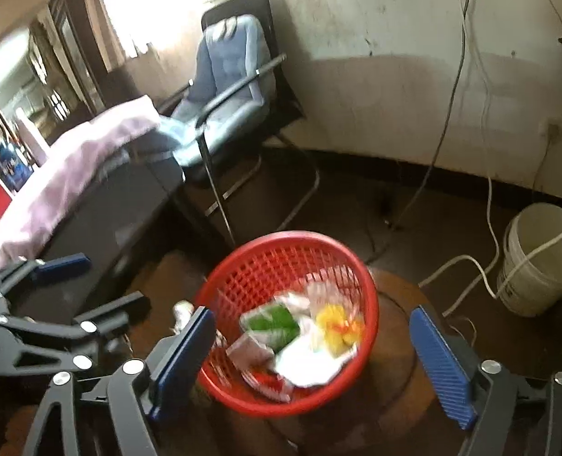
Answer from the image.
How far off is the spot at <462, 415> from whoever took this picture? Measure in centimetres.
5.4 centimetres
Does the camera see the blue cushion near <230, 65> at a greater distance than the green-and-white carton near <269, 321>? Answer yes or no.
yes
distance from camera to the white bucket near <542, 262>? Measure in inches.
21.9 inches
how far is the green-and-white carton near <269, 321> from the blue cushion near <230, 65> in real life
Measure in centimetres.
95.6 centimetres
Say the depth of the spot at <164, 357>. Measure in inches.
3.1 inches
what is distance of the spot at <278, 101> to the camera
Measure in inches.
35.7 inches
